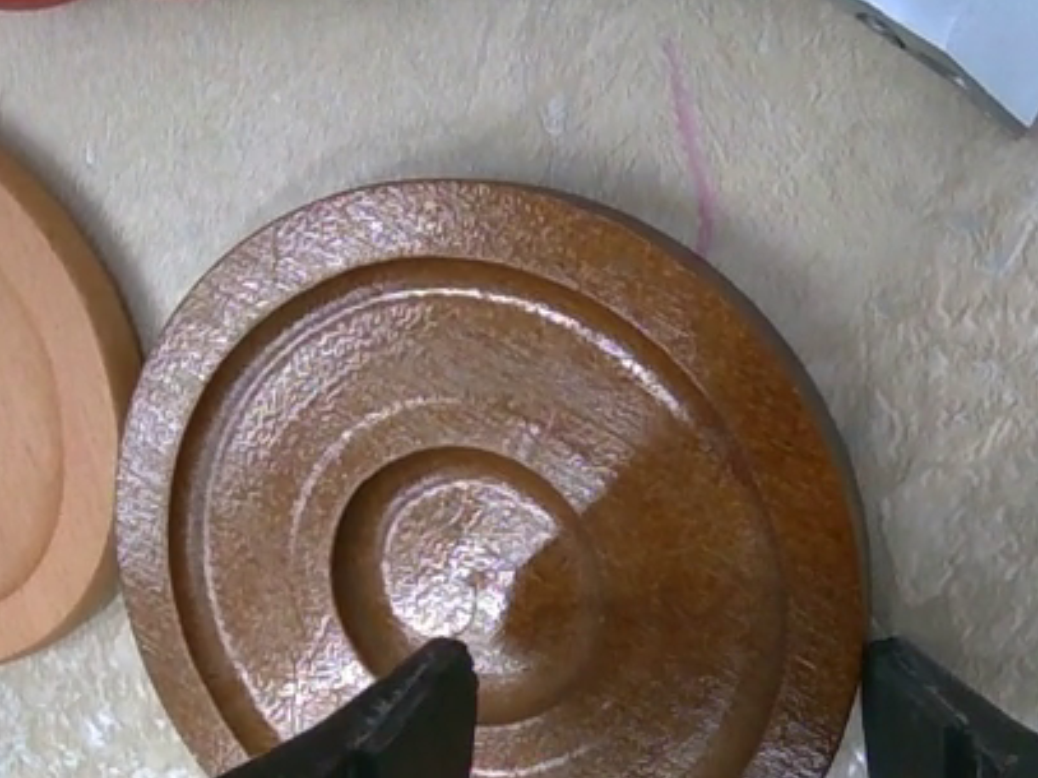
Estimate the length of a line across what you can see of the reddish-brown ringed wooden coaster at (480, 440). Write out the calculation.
Physical size ~ 10.7 cm
Opposite edges: (168, 322), (828, 766)
Apparent size = sqrt((828 - 168)**2 + (766 - 322)**2) = 795 px
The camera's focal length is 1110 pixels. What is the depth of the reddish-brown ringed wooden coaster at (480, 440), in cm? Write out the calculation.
Depth = focal length * physical size / apparent size = 1110 * 10.7 / 795 = 14.9 cm
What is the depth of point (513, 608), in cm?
15.3
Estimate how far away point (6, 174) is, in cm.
15.6
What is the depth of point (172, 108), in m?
0.15
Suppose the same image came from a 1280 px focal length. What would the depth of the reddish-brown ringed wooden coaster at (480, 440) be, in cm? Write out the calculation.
Depth = focal length * physical size / apparent size = 1280 * 10.7 / 795 = 17.2 cm
